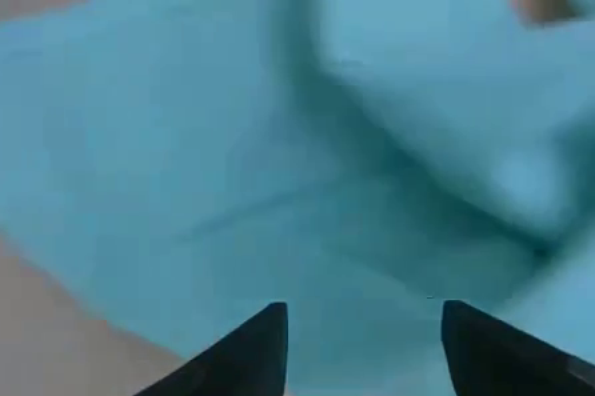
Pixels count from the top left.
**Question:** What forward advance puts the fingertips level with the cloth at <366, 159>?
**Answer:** 0.10 meters.

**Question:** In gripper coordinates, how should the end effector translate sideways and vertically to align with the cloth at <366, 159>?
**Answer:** Right: 0.01 meters, up: 0.02 meters.

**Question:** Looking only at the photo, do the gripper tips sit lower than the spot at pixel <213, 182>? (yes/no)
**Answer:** Yes.

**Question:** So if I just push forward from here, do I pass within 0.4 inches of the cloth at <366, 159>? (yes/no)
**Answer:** No.

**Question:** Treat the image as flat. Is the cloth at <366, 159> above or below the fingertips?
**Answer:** Above.

